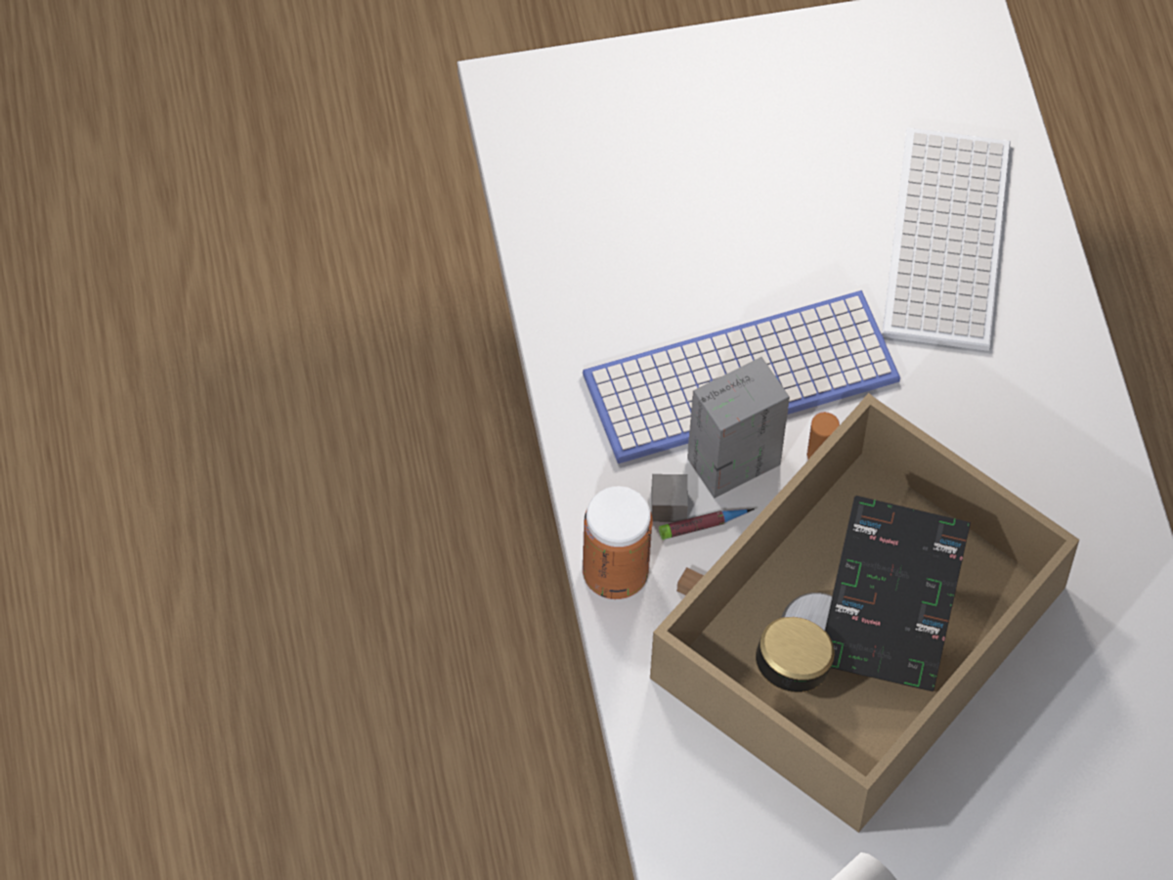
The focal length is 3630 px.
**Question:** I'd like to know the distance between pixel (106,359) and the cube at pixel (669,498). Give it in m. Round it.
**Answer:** 1.2 m

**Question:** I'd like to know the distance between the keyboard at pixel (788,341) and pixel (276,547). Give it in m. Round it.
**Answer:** 1.0 m

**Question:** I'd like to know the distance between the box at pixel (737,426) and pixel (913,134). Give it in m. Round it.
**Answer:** 0.6 m

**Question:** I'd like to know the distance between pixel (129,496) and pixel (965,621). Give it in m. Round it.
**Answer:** 1.4 m

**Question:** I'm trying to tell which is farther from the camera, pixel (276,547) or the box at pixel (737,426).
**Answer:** pixel (276,547)

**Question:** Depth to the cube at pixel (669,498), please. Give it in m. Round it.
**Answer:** 4.2 m

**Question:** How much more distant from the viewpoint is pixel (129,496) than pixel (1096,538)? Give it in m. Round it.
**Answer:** 0.8 m

